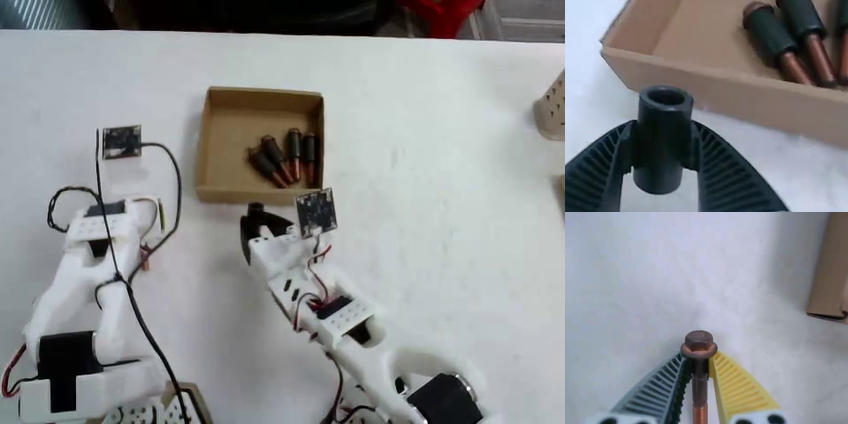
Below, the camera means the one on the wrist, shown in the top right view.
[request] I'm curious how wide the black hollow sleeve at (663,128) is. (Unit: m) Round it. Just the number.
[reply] 0.02
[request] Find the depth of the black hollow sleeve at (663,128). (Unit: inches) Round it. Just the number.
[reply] 4
